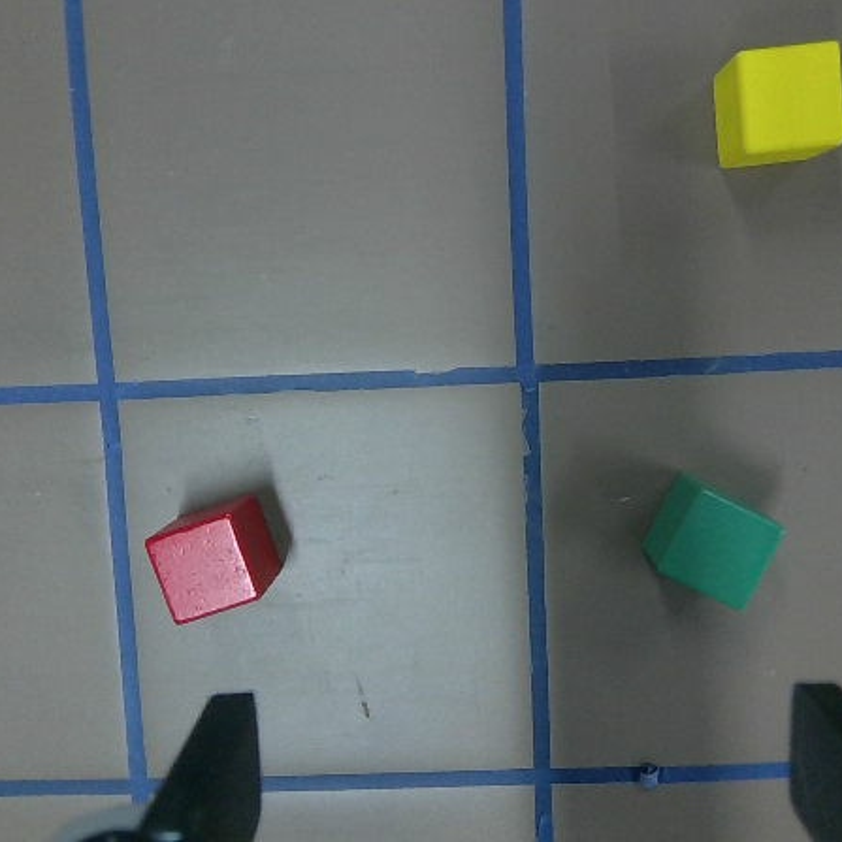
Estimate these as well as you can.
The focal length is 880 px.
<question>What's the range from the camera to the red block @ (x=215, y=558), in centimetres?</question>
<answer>47.3 centimetres</answer>
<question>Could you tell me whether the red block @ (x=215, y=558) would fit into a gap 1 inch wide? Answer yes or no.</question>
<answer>no</answer>
